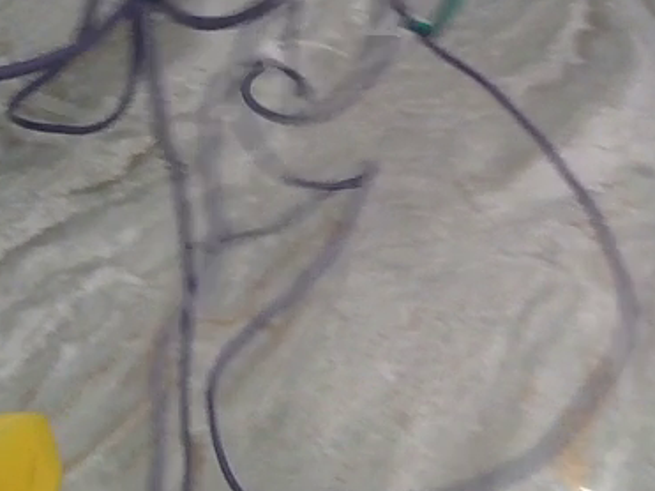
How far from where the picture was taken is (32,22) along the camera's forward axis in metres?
0.31

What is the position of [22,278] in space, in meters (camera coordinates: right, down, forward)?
(-0.102, 0.011, 0.239)

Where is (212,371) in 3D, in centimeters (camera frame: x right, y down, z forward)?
(-3.7, 4.0, 23.0)

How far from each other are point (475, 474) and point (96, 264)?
145mm

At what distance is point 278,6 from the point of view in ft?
1.12

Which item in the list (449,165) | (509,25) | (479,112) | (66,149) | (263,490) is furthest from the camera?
(509,25)

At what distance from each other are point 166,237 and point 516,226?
0.14 m

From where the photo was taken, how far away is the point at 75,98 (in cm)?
28.7

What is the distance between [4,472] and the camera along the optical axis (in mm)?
88

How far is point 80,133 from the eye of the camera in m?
0.28

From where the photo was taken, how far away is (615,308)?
0.873 ft

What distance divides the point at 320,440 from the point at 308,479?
1.2cm

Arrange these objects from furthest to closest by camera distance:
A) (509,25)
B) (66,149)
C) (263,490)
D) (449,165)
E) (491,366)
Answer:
(509,25)
(449,165)
(66,149)
(491,366)
(263,490)

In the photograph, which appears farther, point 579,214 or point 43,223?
point 579,214

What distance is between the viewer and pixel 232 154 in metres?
0.28

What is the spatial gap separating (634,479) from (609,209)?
0.383 feet

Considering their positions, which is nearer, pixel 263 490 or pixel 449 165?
pixel 263 490

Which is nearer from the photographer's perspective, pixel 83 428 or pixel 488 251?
pixel 83 428

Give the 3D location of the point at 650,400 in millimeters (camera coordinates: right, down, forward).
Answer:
(116, 55, 245)

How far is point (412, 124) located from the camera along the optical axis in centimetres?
30.7

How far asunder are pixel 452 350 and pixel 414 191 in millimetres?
71

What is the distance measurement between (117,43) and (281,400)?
7.07 inches

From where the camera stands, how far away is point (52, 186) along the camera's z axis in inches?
10.30
